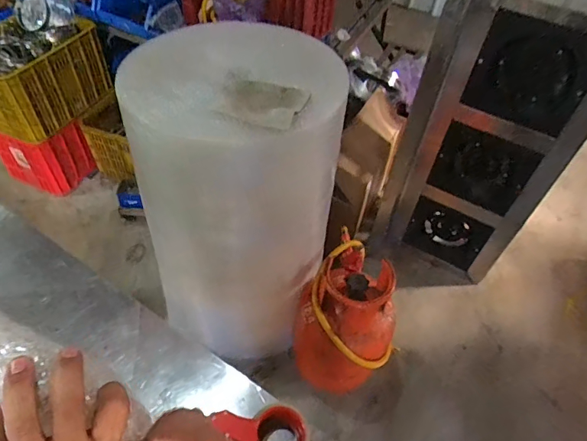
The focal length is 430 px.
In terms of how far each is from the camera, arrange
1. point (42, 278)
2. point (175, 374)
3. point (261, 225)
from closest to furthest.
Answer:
point (175, 374), point (42, 278), point (261, 225)

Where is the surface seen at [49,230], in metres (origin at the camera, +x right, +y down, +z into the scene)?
(-1.181, 0.050, 2.058)

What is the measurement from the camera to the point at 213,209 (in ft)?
3.565

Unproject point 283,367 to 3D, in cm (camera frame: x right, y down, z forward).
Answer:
(-3.6, 51.4, 149.5)

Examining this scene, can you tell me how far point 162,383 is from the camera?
75.8cm

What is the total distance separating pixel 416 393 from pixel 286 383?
0.464m

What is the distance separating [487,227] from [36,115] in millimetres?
1889

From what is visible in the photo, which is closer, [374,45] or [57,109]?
[57,109]

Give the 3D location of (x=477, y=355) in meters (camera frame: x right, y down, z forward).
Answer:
(0.704, 0.516, 1.629)

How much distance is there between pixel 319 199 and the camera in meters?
1.143

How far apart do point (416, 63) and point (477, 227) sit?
78.6cm

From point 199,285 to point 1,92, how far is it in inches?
46.02

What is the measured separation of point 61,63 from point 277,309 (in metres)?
1.387

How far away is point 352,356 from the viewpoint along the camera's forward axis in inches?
47.05

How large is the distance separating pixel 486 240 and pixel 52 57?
1930mm

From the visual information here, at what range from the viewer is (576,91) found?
3.711 ft

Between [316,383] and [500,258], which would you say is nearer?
[316,383]

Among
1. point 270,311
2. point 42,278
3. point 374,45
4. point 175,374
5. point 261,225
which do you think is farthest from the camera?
point 374,45

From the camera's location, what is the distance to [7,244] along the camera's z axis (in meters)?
1.019

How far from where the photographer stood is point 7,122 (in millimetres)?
1794

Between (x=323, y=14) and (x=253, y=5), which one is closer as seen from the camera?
(x=253, y=5)

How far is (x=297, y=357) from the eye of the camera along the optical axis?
1450 millimetres

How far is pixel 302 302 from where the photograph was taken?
1.280m
